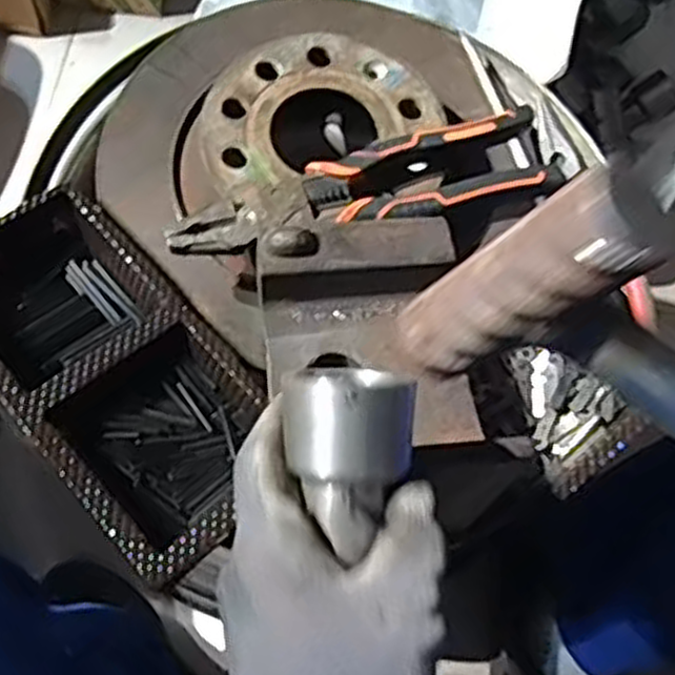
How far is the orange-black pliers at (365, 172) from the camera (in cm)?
46.8
